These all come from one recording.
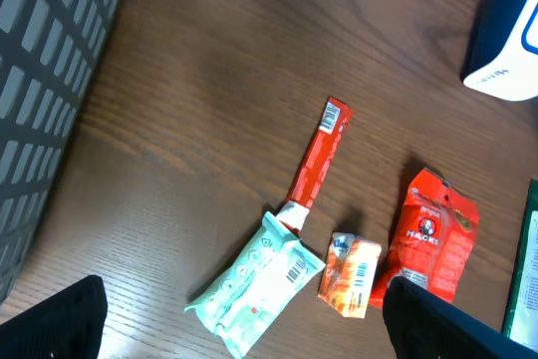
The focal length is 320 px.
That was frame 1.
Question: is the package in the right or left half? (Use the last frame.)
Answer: right

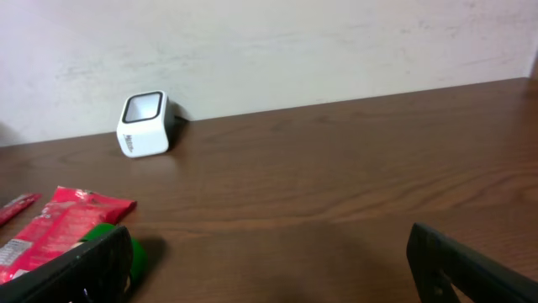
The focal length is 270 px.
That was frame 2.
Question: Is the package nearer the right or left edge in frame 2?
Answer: left

